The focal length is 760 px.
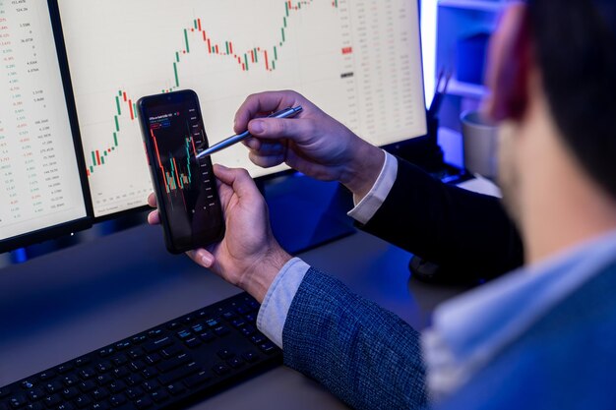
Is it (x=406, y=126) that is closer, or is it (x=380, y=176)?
(x=380, y=176)

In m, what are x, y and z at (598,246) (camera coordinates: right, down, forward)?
(0.14, 0.02, 0.36)

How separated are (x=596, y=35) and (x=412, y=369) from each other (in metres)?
0.45

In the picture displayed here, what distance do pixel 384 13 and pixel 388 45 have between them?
1.8 inches

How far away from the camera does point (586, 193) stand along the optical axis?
0.38 meters

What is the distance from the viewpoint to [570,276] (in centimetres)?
35

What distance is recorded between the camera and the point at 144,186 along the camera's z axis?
939mm

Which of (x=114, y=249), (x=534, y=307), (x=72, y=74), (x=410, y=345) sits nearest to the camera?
(x=534, y=307)

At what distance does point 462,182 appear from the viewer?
1.19 meters

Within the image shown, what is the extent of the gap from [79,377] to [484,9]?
926 mm

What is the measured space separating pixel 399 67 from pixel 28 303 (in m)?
0.60

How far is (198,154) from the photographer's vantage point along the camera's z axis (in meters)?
0.86

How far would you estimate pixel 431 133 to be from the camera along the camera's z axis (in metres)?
1.17

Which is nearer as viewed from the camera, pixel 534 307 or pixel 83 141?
pixel 534 307

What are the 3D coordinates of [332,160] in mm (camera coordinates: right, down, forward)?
(30, -55, 942)

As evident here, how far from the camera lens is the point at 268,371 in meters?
0.81

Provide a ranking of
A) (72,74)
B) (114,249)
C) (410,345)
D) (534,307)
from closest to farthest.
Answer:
(534,307) < (410,345) < (72,74) < (114,249)

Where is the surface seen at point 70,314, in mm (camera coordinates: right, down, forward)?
(-297, 136, 944)

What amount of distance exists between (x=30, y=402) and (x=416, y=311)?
44cm

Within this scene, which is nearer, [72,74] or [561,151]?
[561,151]

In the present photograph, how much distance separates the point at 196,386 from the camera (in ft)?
2.52

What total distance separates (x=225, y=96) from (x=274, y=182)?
0.15 m

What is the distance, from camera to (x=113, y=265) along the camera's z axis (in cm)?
104
